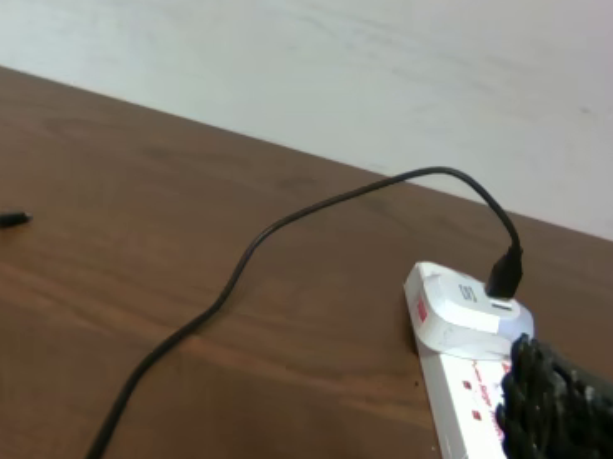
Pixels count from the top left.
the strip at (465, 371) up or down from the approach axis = down
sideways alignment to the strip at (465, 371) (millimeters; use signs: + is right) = +146
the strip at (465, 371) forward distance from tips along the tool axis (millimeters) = 190
